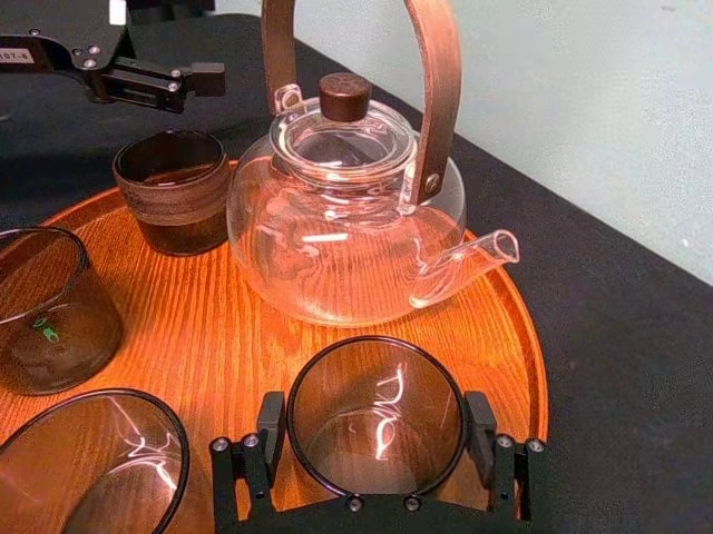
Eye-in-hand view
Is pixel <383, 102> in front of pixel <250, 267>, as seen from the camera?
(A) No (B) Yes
(A) No
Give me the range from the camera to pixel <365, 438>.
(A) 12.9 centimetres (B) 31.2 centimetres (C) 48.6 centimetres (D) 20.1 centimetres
(D) 20.1 centimetres
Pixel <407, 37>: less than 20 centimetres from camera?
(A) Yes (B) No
(B) No
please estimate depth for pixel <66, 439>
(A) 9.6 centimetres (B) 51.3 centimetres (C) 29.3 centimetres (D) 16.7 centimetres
(D) 16.7 centimetres
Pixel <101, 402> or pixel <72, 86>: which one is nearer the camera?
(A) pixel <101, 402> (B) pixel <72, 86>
(A) pixel <101, 402>
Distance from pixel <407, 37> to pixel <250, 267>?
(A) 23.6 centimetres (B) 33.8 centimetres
(B) 33.8 centimetres
